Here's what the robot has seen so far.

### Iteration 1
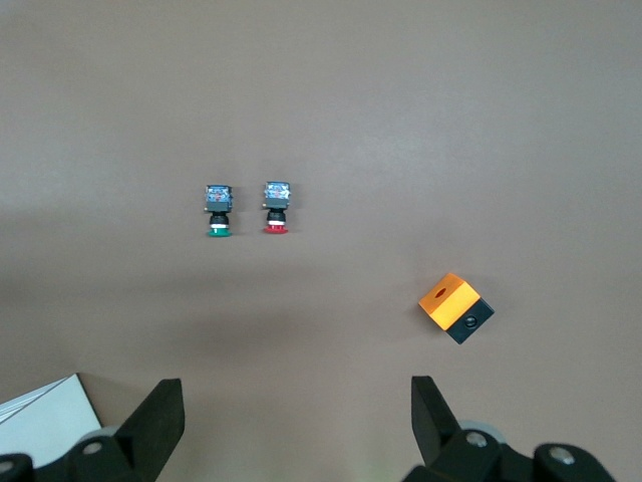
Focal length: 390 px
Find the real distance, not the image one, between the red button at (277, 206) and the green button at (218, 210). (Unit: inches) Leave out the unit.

3.6


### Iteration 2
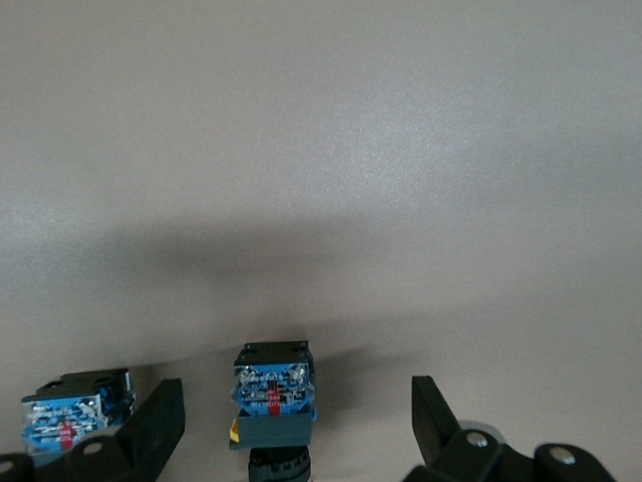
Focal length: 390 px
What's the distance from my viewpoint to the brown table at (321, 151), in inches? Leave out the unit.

7.5


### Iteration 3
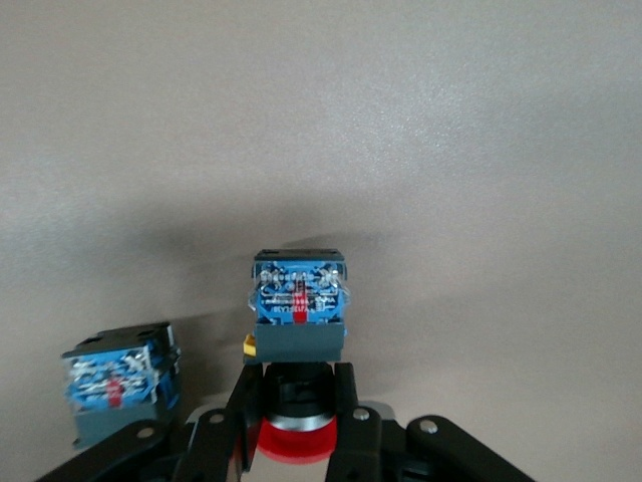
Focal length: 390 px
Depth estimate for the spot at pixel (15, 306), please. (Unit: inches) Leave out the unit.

7.0

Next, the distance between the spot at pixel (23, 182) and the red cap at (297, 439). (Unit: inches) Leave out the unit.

6.3


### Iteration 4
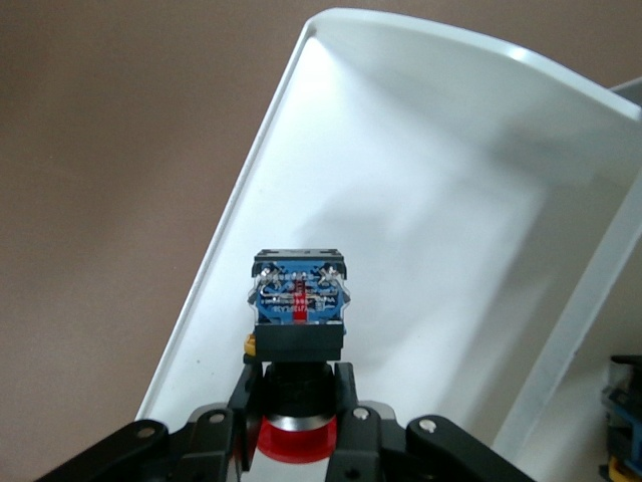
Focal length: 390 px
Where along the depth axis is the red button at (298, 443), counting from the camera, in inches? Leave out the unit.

5.4

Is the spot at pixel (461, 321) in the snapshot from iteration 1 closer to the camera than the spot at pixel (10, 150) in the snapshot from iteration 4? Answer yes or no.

No

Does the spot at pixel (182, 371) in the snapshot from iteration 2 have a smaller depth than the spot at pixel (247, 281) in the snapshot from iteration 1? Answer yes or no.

Yes

